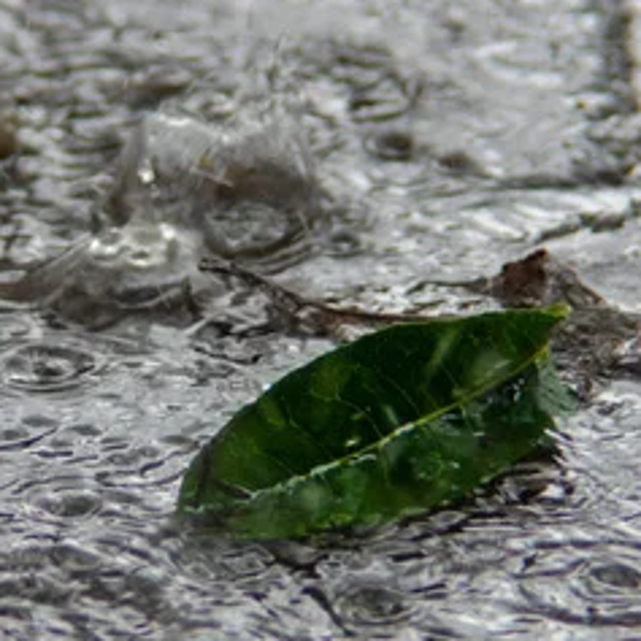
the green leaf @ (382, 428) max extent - 7.0 cm.
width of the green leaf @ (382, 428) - 3.2 cm.
